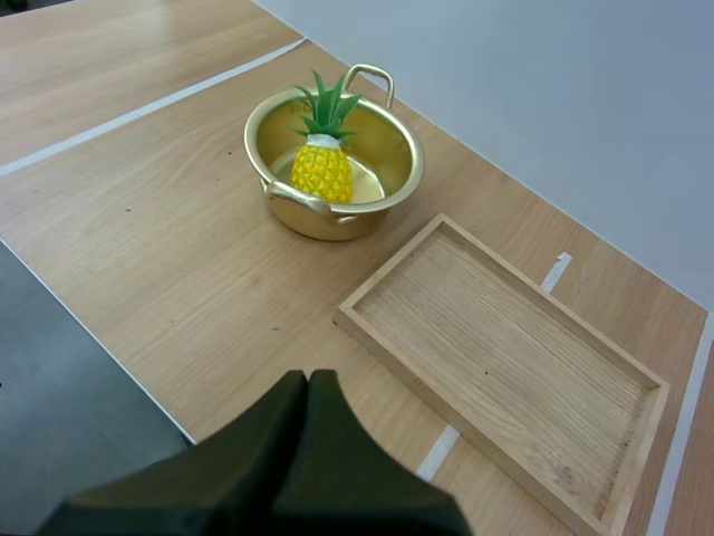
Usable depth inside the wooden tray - 16 mm
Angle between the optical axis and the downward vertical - 36°
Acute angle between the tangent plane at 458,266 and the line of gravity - 89°
